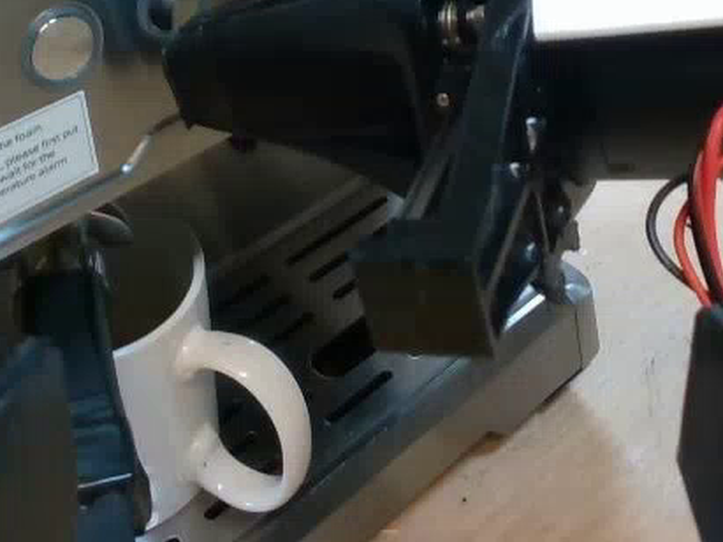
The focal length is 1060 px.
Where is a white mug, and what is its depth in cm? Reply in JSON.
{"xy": [164, 342], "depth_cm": 33.5}
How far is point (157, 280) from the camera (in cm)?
35.0
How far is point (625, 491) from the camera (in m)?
0.47
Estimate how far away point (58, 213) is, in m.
0.26
